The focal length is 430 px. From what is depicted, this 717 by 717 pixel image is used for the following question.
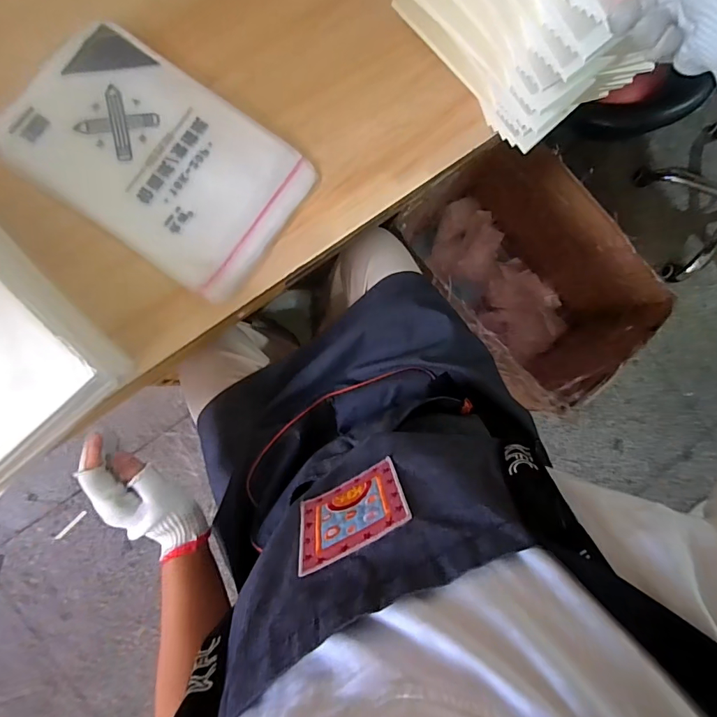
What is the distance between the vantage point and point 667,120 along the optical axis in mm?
806

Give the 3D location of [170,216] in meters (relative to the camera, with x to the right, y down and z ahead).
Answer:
(-0.218, -0.168, 0.524)

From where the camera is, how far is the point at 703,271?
1310mm

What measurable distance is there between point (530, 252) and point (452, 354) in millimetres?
818

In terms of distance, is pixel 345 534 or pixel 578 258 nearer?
pixel 345 534

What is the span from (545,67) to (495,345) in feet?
1.895

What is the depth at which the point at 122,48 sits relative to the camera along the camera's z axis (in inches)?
20.37

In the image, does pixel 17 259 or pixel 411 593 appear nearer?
pixel 411 593

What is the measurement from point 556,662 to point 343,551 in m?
0.143

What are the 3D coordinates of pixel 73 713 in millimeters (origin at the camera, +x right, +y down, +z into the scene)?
(-730, 921, 1215)

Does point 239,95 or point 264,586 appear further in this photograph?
point 239,95

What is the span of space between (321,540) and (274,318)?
904mm

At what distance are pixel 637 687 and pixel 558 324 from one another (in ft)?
3.990

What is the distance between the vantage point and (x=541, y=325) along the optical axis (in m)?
1.261

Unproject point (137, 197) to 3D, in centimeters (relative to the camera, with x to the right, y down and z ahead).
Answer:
(-25.6, -18.9, 52.4)

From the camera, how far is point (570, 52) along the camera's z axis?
364 millimetres

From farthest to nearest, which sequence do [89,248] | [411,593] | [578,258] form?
[578,258] > [89,248] > [411,593]

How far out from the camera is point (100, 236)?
52.5 centimetres

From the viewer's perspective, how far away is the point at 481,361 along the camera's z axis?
1.915 feet

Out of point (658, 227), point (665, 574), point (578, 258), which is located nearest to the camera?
point (665, 574)

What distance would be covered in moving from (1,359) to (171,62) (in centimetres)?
39.3

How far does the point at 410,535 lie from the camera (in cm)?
26.7

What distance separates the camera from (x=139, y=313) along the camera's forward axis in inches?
20.50
